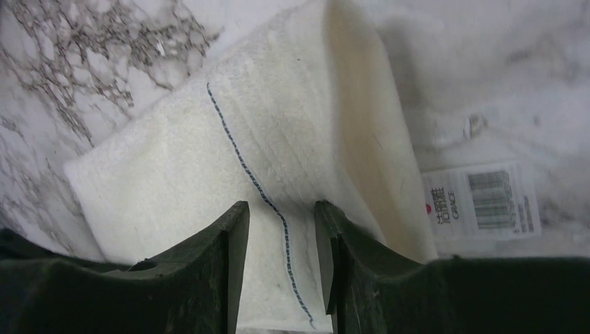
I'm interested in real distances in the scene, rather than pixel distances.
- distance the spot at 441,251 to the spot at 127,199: 23.9 cm
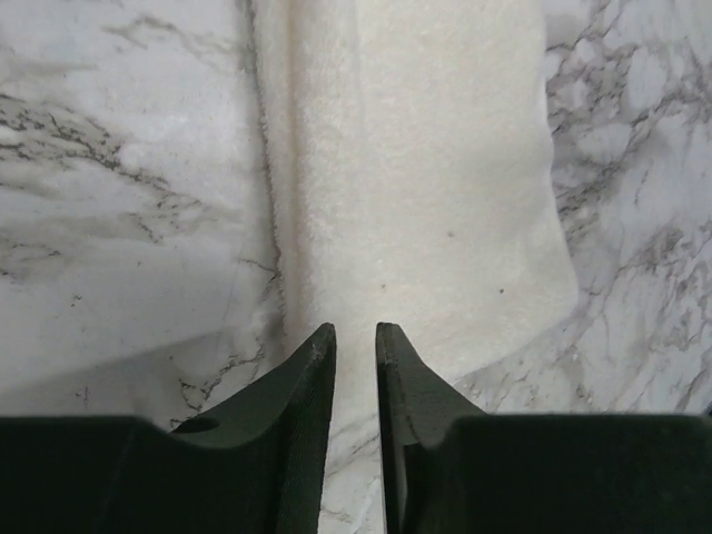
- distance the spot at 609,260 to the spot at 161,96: 30.4 cm
